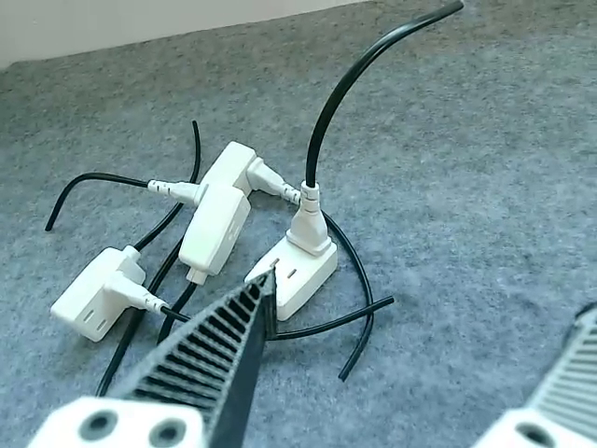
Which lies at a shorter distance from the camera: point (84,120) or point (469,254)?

Point (469,254).

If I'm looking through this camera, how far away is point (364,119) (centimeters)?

30.7 cm.

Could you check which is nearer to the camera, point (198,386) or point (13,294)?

Point (198,386).

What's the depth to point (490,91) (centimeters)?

29.2 cm.

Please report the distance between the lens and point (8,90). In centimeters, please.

48.3 cm.

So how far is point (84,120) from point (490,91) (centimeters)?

35.1 cm.

